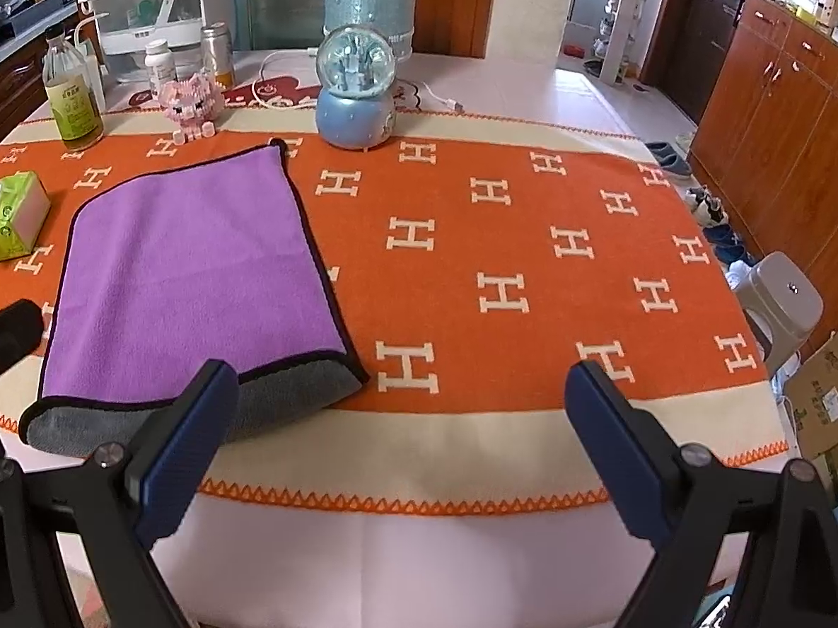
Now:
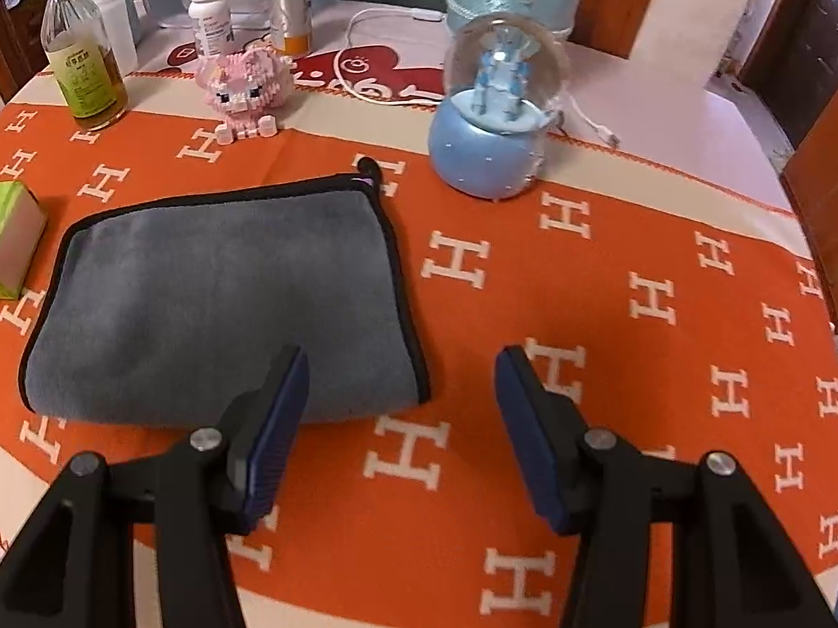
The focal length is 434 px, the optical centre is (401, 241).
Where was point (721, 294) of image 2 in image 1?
[556, 186]
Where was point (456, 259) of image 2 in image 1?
[338, 183]
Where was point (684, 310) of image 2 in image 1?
[519, 196]
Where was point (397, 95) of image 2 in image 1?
[297, 103]
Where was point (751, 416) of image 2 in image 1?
[597, 257]
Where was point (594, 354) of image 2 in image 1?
[442, 223]
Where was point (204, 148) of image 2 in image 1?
[165, 149]
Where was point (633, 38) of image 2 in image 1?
[485, 40]
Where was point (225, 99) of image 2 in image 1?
[178, 111]
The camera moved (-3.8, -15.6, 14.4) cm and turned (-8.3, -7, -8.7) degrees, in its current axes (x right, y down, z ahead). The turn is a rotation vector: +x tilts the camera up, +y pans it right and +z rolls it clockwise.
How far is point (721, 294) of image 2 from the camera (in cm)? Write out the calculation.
In image 1: (556, 186)
Lens distortion: too large to triangulate
Depth by eye ≈ 32.6 cm
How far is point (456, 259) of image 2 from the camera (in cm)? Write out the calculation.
In image 1: (338, 183)
Lens distortion: small
Corrected for the turn = (338, 183) rotated by (8.3, 7, 8.7) degrees = (405, 113)
Disparity in y = 113 - 259 = -146 px
Pixels from centre = 113 - 241 = -128 px
Depth = (focal length × move down - pixels from centre × move ahead) / disparity = (434 × (-15.6) - (-128) × 14.4) / (-146) = (-6770.4 - (-1843.2)) / (-146) = -4927.2 / (-146) = 33.7 cm
